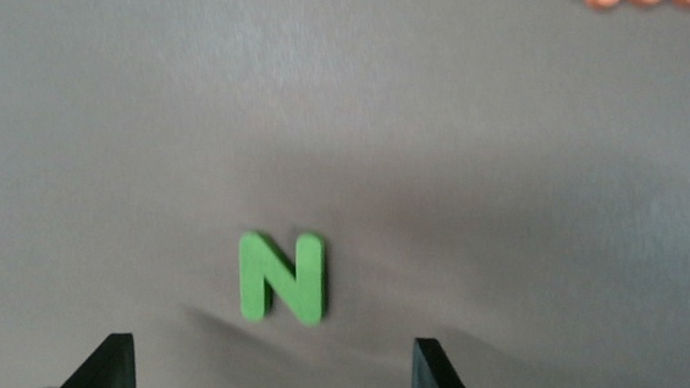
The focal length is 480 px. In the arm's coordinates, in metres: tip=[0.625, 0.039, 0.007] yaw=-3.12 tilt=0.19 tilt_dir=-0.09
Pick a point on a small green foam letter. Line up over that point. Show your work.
Small green foam letter: pixel (266, 270)
Where the gripper would land: (282, 346)
Error right in the image ≈ -0.002 m
Error up in the image ≈ 0.031 m
Image right, in the arm's axes = (cos(yaw), sin(yaw)) = (cos(-3.12), sin(-3.12)) = (-1.000, -0.022)
Image up, in the arm's axes = (-sin(yaw), cos(yaw)) = (0.022, -1.000)
Move = error right · image right + error up · image up = -0.002 · (-1.000, -0.022) + 0.031 · (0.022, -1.000) = (0.003, -0.031) m
New position = tip + move = (0.625, 0.039) + (0.003, -0.031) = (0.628, 0.008) m
Length of the move = √(0.003² + (-0.031)²) = 0.031 m
Already lined up (within 0.02 m)? 0.031 ≥ 0.02, so no
